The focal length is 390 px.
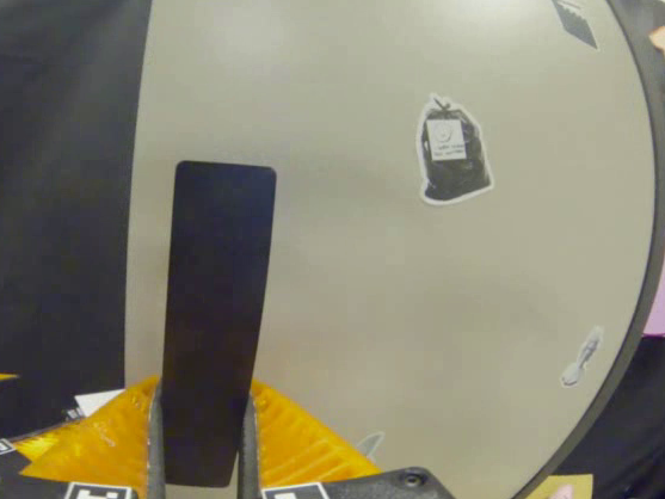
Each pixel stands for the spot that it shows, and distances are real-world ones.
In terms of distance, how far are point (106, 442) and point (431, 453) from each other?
5.97 inches

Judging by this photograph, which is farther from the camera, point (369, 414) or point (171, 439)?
point (369, 414)

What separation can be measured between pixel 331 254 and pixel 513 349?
103 millimetres

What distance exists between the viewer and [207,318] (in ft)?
0.37

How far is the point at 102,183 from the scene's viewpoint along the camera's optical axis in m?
0.76

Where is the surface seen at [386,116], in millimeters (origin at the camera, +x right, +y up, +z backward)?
(26, 63, -156)

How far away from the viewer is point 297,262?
154mm

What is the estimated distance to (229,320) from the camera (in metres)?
0.12

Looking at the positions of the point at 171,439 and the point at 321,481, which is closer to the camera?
the point at 321,481

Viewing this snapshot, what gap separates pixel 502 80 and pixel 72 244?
2.944 feet

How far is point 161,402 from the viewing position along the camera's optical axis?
0.373 ft

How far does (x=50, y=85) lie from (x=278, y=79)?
0.78m

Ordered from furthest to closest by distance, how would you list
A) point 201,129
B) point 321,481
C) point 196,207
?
1. point 201,129
2. point 196,207
3. point 321,481

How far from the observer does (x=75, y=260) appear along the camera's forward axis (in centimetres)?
75.0

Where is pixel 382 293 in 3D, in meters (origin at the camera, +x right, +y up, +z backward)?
(0.022, -0.020, -0.159)

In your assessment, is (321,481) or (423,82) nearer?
(321,481)

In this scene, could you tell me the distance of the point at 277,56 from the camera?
147 millimetres

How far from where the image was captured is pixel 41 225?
2.168 ft

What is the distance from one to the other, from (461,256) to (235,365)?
4.15 inches

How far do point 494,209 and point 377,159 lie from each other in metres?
0.06

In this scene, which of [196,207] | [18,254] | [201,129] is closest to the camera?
[196,207]

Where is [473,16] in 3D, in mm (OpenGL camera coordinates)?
(89, 132, -159)

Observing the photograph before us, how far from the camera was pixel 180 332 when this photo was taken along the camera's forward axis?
0.366ft
